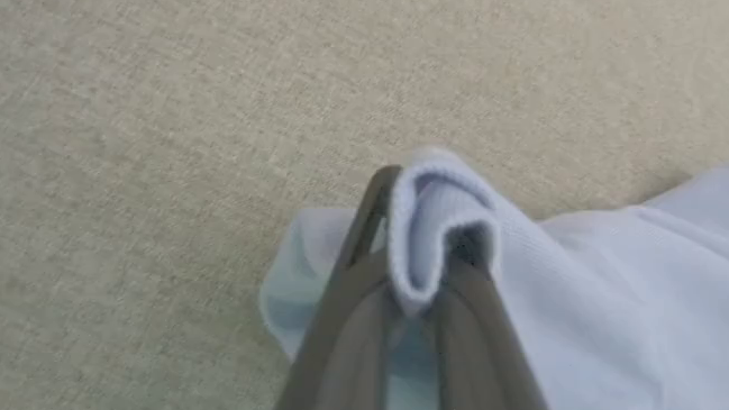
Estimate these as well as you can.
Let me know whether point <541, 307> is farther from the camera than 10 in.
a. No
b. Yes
a
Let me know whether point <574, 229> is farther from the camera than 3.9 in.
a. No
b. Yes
b
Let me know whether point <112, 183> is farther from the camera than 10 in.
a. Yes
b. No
b
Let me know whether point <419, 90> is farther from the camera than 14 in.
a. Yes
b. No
b
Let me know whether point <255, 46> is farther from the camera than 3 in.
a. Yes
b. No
a
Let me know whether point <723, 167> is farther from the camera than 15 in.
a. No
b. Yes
a
